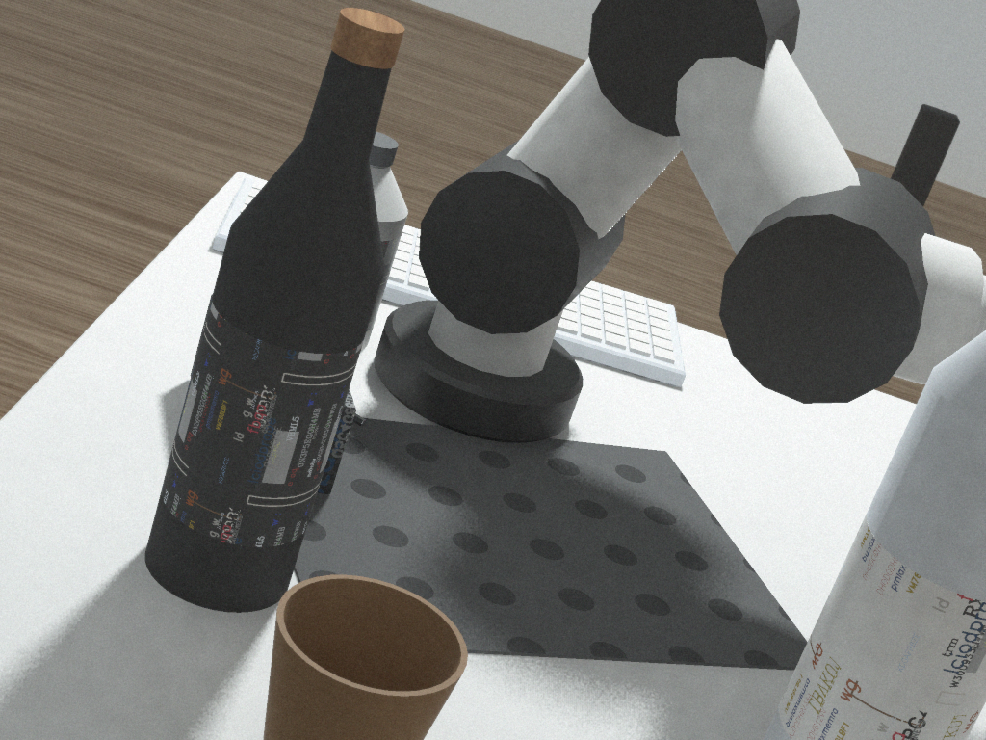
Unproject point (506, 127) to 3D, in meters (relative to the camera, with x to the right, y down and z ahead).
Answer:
(0.036, -0.631, 4.608)

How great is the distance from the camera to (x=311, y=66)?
179.85 inches

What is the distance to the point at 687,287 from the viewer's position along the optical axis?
12.949ft

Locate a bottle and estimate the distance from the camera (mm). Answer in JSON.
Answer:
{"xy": [279, 347], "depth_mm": 824}

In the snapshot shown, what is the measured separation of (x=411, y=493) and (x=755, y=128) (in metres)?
0.29

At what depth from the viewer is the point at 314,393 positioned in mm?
841

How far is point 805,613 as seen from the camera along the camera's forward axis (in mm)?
1067

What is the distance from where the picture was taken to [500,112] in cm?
471.4

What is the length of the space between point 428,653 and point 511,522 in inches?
10.29

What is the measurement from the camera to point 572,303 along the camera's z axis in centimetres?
135.1

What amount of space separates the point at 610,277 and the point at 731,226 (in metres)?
2.87

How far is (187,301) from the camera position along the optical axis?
46.89 inches

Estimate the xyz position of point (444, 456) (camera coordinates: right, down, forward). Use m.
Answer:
(-0.030, 0.054, 1.101)

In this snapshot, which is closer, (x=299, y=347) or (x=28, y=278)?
(x=299, y=347)

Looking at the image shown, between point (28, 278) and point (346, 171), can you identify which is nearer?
point (346, 171)

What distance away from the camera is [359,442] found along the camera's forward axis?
1083 mm

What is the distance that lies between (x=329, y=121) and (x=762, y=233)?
25.5 cm

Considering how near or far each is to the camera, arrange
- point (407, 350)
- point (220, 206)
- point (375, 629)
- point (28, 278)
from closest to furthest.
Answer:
point (375, 629) < point (407, 350) < point (220, 206) < point (28, 278)
